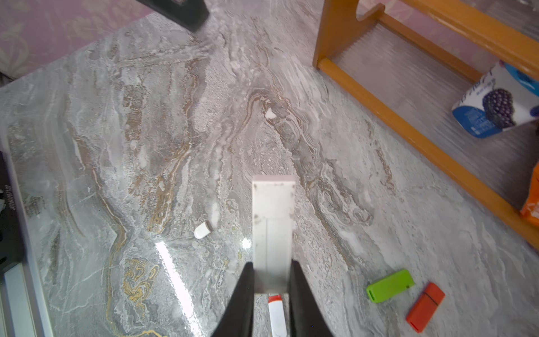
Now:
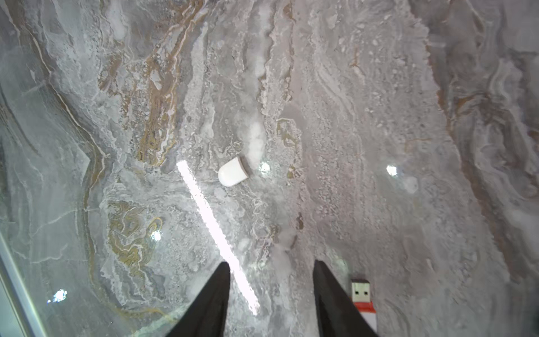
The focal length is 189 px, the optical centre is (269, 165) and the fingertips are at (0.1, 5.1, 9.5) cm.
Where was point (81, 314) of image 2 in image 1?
out of view
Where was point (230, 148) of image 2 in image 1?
[201, 217]
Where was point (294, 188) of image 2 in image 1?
[235, 235]
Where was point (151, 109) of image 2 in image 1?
[158, 201]
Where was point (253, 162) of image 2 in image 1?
[214, 224]
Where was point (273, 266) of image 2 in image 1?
[225, 284]
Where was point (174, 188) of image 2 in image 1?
[168, 245]
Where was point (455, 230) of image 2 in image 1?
[317, 246]
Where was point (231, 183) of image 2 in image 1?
[201, 237]
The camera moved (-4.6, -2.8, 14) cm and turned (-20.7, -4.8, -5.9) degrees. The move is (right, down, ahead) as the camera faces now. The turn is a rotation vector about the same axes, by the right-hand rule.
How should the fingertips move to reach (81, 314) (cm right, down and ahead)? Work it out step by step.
Match in image 1: out of view, so can't triangulate
Estimated depth: about 15.5 cm
Right of the camera: about -15.5 cm
Down from the camera: about 11.4 cm
From the fingertips = (right, down, depth) - fingertips = (-15.5, 11.4, 15.5) - (0.1, 5.1, 9.5) = (-15.6, 6.3, 6.0) cm
Would closing now pinch that exact spot? no
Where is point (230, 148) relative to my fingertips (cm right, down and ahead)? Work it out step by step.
Match in image 1: (201, 217)
Lens distortion: small
Corrected for the turn = (201, 217) rotated by (20.7, 4.8, 5.9) degrees = (219, 141)
Parallax in x = 219 - 230 = -11 px
Pixels from centre = 219 - 269 = -50 px
Depth = (focal length * move right - pixels from centre * move ahead) / parallax = (189 * (-4.6) - (-50) * 14) / (-11) = (-869.4 - (-700)) / (-11) = -169.4 / (-11) = 15.4 cm
Right of the camera = (x - centre x) * depth / focal length = (230 - 269) * 15.4 / 189 = -3.2 cm
Down from the camera = (y - centre y) * depth / focal length = (148 - 165) * 15.4 / 189 = -1.4 cm
From the fingertips = (right, down, depth) - fingertips = (-3.2, -1.4, 15.4) - (0.1, 5.1, 9.5) = (-3.3, -6.5, 5.9) cm
Would closing now pinch that exact spot? no
